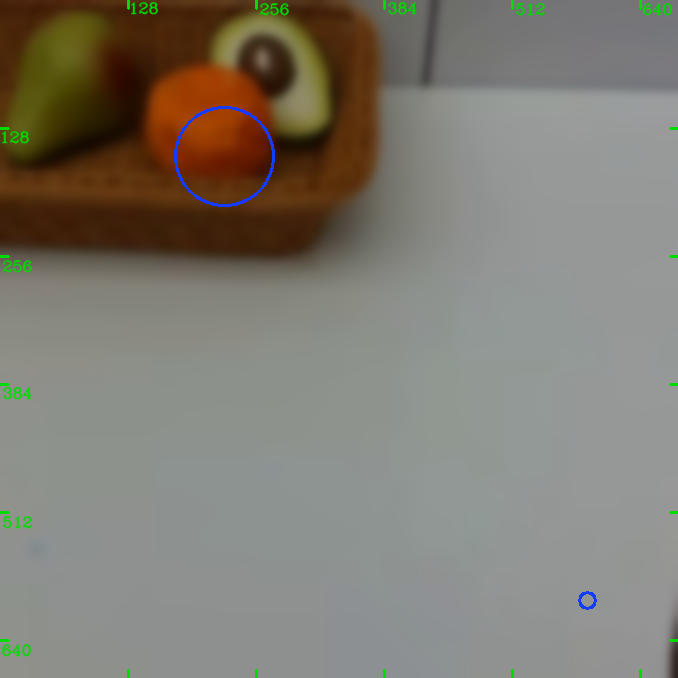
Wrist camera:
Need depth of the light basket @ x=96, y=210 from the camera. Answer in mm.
522 mm
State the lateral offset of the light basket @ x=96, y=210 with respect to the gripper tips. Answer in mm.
88 mm left
